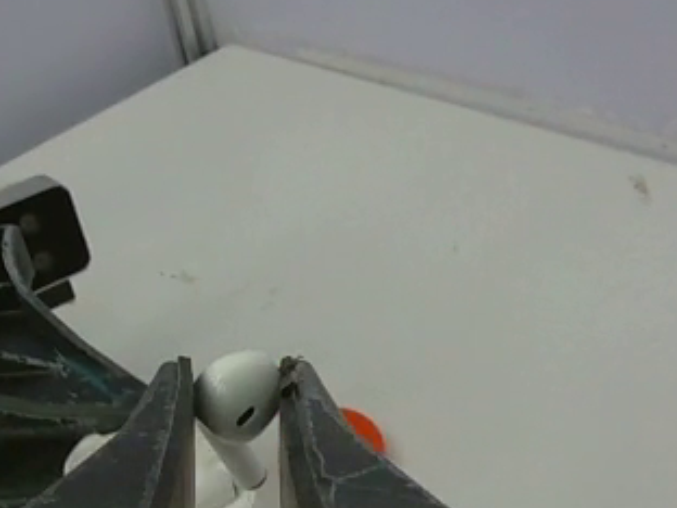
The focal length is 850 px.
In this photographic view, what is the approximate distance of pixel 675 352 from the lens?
1.431 feet

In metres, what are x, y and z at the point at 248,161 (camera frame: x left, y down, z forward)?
(0.070, -0.070, 0.648)

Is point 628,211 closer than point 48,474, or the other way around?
point 48,474

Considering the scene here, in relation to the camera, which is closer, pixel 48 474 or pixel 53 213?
pixel 48 474

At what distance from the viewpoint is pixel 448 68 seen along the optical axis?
2.193 feet

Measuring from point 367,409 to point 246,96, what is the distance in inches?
15.35

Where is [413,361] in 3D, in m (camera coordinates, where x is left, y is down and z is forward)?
(-0.039, 0.057, 0.453)

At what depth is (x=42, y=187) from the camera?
1.112 feet

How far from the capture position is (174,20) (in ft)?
2.763

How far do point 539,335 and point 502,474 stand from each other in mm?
95

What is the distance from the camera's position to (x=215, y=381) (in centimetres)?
13.8

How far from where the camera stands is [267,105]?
2.355 ft

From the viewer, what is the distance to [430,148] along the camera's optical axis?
0.624m

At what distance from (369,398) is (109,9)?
1.713 ft

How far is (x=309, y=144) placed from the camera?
65.6 centimetres

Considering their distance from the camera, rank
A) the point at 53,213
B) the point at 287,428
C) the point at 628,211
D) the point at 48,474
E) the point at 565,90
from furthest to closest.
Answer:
the point at 565,90 → the point at 628,211 → the point at 53,213 → the point at 48,474 → the point at 287,428

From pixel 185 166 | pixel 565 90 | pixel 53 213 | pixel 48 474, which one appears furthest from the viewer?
pixel 185 166

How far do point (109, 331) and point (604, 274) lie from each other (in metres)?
0.289

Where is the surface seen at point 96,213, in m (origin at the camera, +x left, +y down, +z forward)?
(0.180, -0.030, 0.618)

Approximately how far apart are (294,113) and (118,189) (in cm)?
15.8

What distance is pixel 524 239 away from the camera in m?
0.525

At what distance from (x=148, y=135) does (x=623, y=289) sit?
16.03 inches
